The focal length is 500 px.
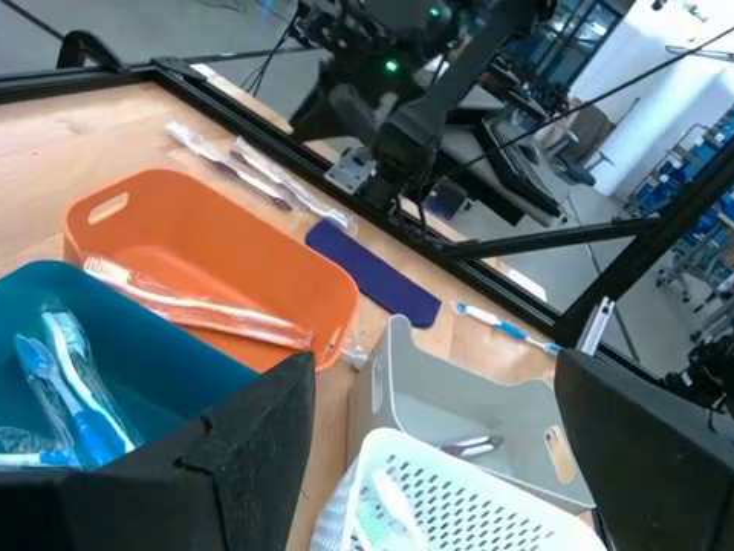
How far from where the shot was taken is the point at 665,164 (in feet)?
14.84

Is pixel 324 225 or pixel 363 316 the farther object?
pixel 324 225

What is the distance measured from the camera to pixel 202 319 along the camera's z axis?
0.39 m

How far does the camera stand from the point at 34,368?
29.4cm

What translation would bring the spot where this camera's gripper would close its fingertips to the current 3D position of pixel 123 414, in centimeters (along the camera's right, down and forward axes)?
(-16.6, 6.6, 20.2)

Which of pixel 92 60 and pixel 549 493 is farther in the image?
pixel 92 60

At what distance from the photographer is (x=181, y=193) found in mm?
426

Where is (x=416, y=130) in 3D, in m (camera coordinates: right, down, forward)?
(0.069, -0.198, 0.679)

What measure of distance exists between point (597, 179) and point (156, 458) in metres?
5.28

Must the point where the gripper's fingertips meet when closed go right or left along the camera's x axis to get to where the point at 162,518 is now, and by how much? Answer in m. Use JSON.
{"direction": "left", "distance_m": 0.035}

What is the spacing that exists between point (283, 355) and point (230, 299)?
0.234 ft

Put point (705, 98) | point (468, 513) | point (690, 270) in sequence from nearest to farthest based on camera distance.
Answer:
point (468, 513) < point (705, 98) < point (690, 270)

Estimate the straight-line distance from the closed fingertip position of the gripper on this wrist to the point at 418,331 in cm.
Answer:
47.6

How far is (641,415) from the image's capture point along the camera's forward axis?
0.242 ft

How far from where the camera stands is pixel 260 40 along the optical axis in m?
4.31

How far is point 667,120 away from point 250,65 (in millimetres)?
3676

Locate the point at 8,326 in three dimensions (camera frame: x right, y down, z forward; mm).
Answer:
(-207, 30, 292)

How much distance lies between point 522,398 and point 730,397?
0.50 m

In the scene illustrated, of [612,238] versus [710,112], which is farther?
[710,112]

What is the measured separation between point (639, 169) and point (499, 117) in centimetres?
409.5

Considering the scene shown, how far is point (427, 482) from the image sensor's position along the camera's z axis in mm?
315

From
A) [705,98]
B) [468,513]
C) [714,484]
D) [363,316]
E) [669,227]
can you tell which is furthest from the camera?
[705,98]

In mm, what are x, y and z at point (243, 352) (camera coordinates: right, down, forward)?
(-100, 63, 407)

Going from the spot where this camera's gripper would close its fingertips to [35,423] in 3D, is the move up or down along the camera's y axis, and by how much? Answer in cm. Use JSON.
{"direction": "down", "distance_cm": 6.2}

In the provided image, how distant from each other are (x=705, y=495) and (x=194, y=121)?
2.384 ft

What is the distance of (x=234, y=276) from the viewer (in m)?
0.45

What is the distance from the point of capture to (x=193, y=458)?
2.46 inches
